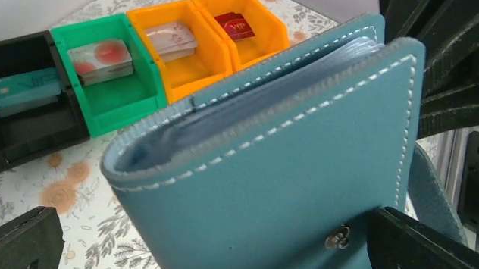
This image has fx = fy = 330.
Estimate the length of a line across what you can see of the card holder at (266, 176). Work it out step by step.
Actual size ≈ 7.2 cm
Opposite edges: (152, 253), (417, 129)
Apparent size = √((417 - 152)² + (253 - 129)²) = 293 px
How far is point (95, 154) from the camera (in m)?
0.475
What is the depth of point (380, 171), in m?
0.083
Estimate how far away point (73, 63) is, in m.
0.517
